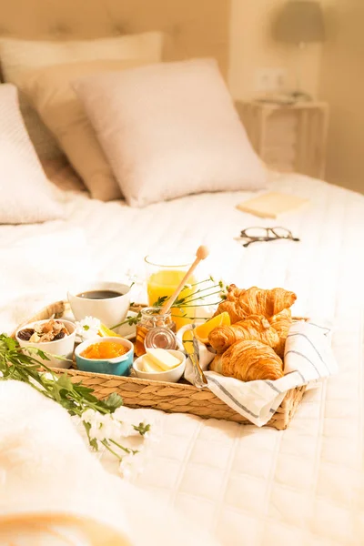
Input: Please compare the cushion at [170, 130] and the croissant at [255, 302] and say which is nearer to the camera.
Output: the croissant
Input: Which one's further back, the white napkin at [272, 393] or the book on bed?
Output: the book on bed
